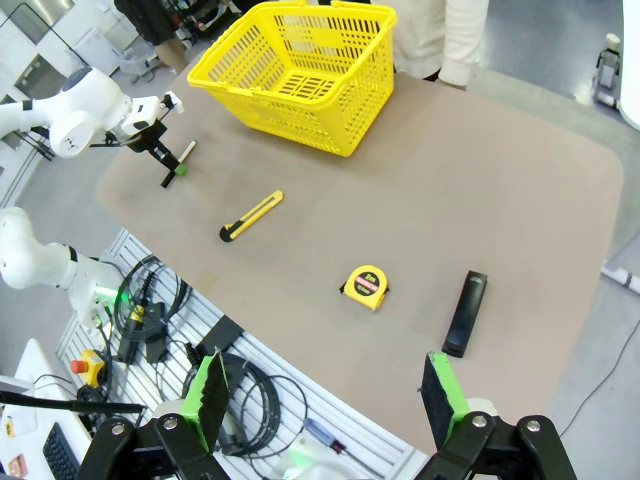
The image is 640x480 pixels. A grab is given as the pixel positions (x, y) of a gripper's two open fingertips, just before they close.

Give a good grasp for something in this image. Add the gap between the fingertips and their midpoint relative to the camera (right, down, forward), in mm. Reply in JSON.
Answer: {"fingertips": [[448, 310], [482, 320]], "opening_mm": 51, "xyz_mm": [203, 95, 477]}

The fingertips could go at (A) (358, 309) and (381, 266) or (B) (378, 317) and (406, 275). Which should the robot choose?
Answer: A

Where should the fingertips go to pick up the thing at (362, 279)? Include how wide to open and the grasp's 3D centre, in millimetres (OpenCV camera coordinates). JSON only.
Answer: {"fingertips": [[349, 304], [387, 272]], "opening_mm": 77, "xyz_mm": [73, 62, 550]}

